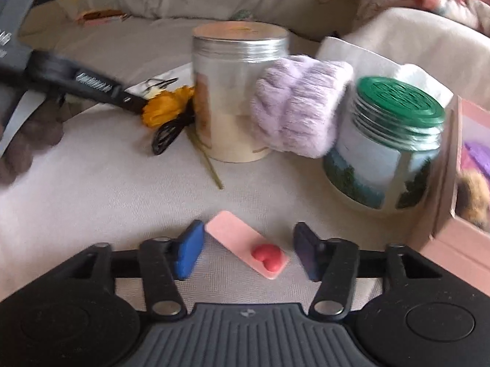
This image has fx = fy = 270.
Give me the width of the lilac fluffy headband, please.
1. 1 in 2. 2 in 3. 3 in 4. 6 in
2

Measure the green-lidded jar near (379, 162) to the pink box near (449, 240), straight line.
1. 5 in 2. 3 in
2

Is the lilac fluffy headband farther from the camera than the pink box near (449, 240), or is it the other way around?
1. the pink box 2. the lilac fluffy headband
2

